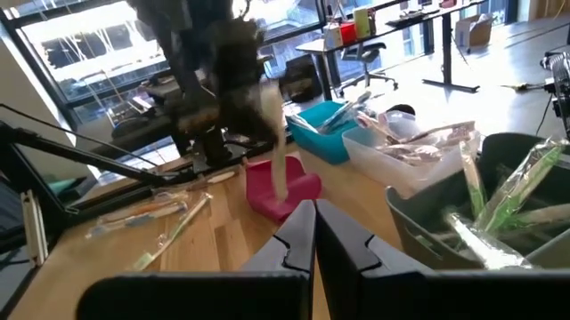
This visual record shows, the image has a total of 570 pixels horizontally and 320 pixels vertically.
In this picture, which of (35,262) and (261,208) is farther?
(35,262)

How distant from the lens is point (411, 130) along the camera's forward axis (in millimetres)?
494

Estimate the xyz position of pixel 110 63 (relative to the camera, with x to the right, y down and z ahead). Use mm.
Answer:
(-1927, -1030, 3065)

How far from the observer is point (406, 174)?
39.1cm

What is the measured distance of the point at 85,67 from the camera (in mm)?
3018

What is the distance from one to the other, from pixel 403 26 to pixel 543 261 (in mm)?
2485

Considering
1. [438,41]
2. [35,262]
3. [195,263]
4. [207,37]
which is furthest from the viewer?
[438,41]

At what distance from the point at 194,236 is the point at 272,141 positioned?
0.882 feet

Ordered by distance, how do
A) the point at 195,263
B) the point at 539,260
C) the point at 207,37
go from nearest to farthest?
the point at 539,260 → the point at 207,37 → the point at 195,263

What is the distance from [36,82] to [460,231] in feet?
12.481

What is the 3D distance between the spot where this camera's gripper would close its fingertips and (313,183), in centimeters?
36.7

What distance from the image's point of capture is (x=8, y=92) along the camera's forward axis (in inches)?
106.64

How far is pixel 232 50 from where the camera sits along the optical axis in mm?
311

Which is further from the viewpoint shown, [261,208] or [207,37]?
[261,208]

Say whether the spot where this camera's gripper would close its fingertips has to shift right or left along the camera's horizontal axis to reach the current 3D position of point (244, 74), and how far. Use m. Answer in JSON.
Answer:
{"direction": "left", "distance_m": 0.064}

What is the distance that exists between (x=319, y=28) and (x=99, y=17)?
2.387 metres

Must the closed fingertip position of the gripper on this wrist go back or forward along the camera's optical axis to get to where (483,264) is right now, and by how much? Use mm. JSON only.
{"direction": "forward", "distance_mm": 100}

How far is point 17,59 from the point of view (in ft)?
8.775

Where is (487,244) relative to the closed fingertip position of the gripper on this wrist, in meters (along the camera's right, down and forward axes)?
(0.145, 0.049, 0.117)

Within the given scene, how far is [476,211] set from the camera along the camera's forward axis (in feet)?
1.039

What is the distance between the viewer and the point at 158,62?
10.415ft

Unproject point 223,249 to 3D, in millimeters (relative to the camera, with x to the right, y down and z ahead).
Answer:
(-99, 133, 427)

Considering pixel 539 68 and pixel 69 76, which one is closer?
pixel 539 68

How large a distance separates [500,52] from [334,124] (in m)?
3.930

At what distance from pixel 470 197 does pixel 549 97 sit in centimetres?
267.1

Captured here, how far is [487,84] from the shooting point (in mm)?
2729

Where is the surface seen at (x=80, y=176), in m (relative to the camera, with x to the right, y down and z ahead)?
(-2.301, 0.186, 3.132)
